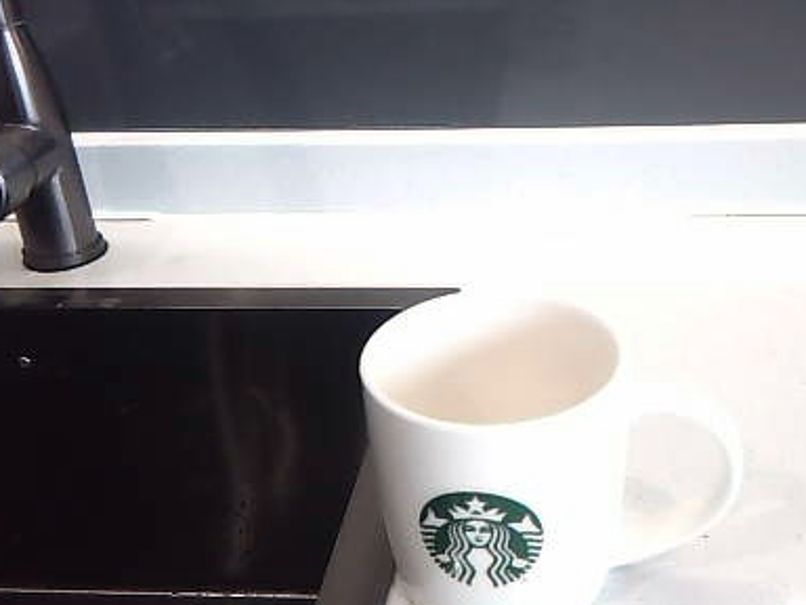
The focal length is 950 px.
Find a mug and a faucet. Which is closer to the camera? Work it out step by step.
Mug: pixel (504, 402), depth ≈ 34.9 cm
Faucet: pixel (11, 167), depth ≈ 51.4 cm
Compare the depths: 34.9 < 51.4
Closer: mug
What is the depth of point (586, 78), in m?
0.608
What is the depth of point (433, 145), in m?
0.609
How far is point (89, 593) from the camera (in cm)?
60.4
